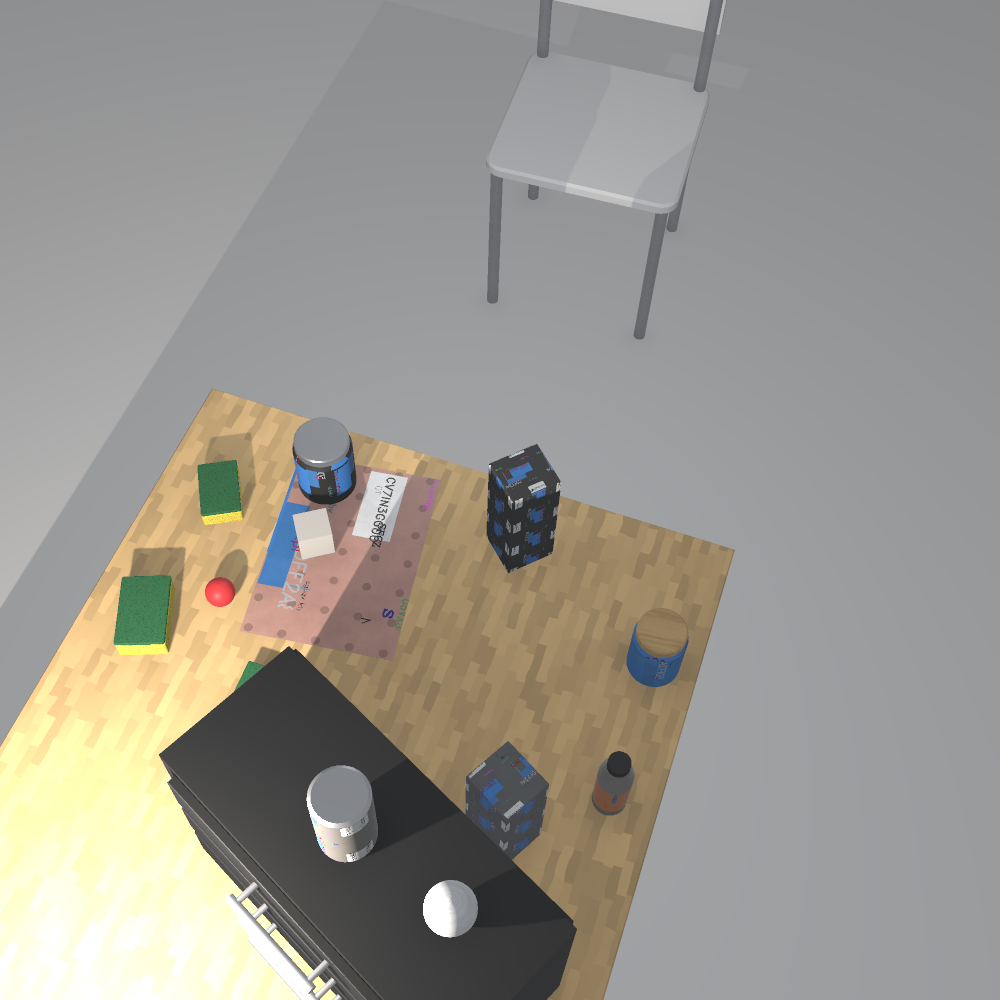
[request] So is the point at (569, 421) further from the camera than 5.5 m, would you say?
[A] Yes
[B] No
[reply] B
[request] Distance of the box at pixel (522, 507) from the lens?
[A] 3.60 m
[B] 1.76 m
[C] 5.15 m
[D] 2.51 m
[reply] B
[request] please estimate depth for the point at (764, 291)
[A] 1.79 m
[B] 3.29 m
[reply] B
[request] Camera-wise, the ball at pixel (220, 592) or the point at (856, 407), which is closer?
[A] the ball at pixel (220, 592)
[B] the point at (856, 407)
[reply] A
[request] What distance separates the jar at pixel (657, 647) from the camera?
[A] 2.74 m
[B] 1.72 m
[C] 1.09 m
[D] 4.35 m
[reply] B
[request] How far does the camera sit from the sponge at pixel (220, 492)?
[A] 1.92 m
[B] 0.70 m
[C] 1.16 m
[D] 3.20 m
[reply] A
